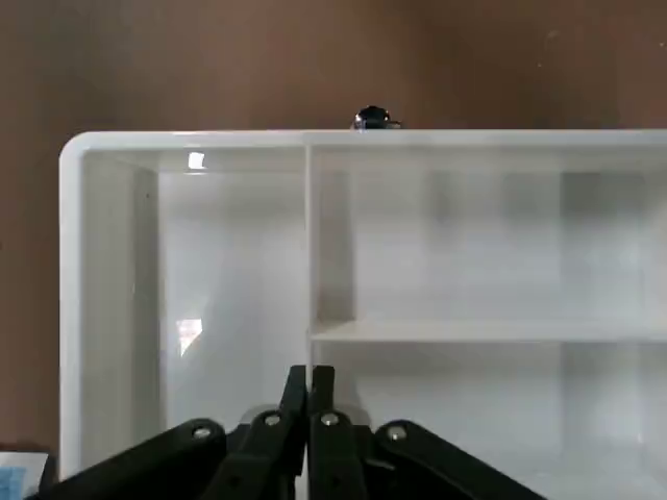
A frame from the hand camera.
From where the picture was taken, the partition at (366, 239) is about 171mm away.
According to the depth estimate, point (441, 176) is 170mm from the camera.
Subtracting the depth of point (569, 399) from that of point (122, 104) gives 118mm.
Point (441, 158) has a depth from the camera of 160mm.
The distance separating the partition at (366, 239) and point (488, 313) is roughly 61mm.
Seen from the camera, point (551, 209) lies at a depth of 170mm.
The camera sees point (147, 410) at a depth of 169mm.
